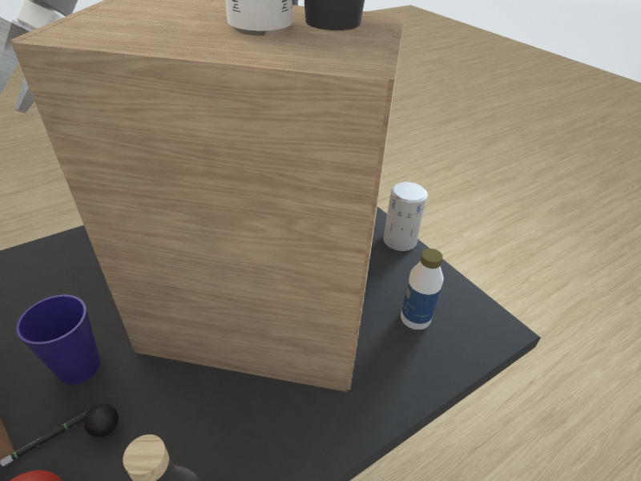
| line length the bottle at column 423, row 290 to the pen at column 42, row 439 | 21.4 inches |
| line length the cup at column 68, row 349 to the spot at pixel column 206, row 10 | 17.6 inches |
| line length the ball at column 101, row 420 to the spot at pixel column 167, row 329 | 5.3 inches |
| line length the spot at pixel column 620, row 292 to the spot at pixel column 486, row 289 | 24.8 inches |
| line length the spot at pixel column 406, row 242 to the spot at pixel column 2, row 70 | 29.6 inches |
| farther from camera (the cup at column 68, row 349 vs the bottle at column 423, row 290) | The bottle |
